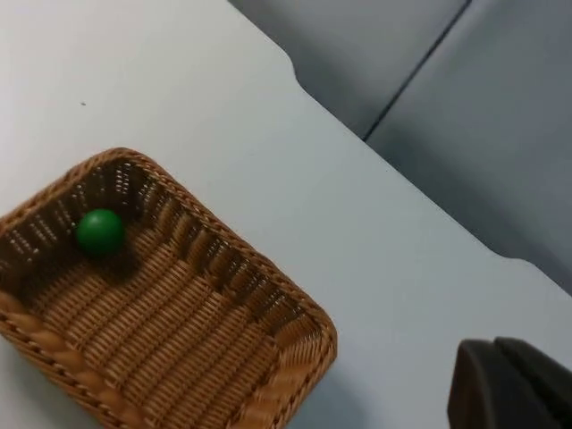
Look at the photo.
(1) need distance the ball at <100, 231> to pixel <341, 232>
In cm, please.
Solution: 27.5 cm
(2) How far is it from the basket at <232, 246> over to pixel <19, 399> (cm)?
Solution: 22.3 cm
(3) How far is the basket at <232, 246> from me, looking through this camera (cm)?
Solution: 51.8 cm
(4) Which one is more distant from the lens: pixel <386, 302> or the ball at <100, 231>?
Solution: Pixel <386, 302>
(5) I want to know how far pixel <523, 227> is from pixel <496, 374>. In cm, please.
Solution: 68.3 cm
